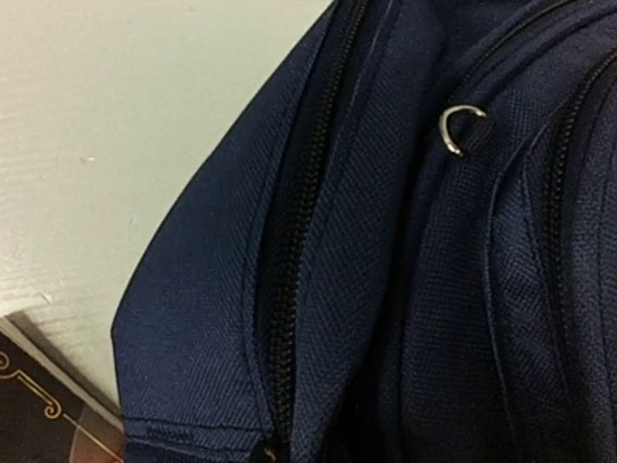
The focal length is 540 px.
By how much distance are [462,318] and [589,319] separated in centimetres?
3.0

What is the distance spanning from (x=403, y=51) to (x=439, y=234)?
45 millimetres

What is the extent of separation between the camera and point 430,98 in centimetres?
13.3

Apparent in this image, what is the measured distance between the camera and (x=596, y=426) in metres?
0.105

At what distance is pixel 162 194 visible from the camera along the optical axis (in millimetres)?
200

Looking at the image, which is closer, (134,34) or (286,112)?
(286,112)

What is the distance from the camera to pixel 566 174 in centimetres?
11.9

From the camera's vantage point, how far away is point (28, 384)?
0.163 metres

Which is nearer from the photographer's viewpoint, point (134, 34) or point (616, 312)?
point (616, 312)

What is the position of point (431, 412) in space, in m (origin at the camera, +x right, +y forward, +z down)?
(0.029, 0.118, 0.043)

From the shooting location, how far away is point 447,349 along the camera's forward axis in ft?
0.397

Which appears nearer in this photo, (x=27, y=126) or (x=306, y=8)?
(x=27, y=126)

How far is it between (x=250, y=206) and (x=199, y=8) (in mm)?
138

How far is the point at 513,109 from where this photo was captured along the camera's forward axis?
132 millimetres

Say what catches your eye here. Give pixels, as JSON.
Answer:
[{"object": "small metal ring", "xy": [458, 129]}]

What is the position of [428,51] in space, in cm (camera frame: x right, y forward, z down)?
(3.2, 13.3, -4.7)

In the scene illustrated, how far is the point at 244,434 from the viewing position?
0.100 m
